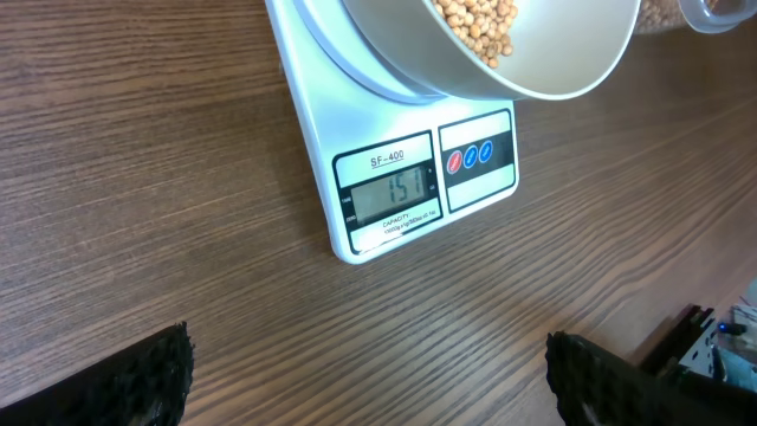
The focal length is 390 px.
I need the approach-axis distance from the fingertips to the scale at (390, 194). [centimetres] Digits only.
12.6
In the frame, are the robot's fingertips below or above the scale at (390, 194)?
below
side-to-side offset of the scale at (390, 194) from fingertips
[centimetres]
0.7 right
